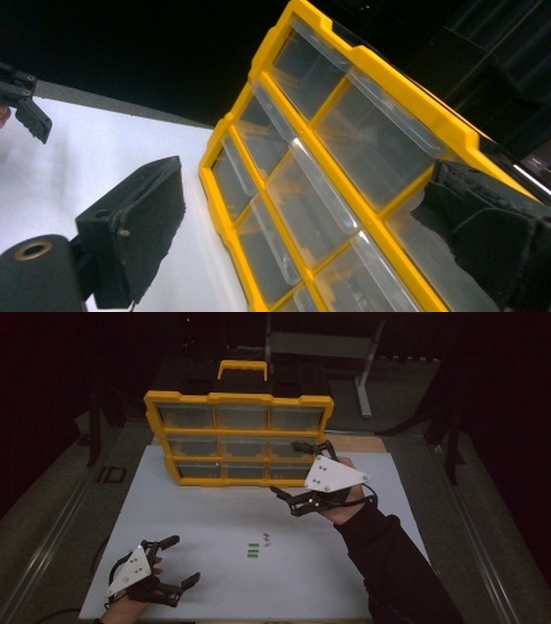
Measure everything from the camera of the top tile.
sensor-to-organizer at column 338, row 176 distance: 27.4 cm
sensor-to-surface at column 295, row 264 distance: 30.1 cm
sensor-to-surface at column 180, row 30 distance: 99.4 cm
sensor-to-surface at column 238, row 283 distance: 37.2 cm
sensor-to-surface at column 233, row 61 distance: 115.1 cm
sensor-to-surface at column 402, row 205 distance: 23.1 cm
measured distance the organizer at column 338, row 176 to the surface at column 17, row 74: 32.6 cm
